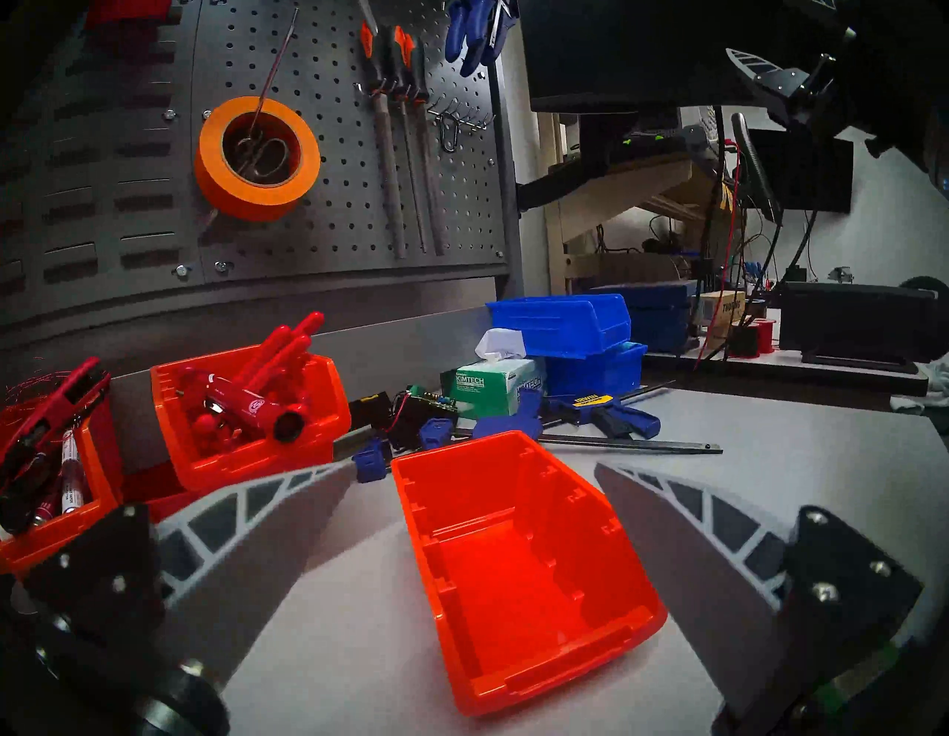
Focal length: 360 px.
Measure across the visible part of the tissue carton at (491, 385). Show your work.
Actual size ≈ 14.0 cm
Endpoints: (449, 392), (543, 378)
Size in pixels = √((543 - 449)² + (392 - 378)²) = 95 px
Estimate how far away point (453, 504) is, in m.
0.278
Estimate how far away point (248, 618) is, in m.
0.064
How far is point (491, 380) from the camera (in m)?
0.481
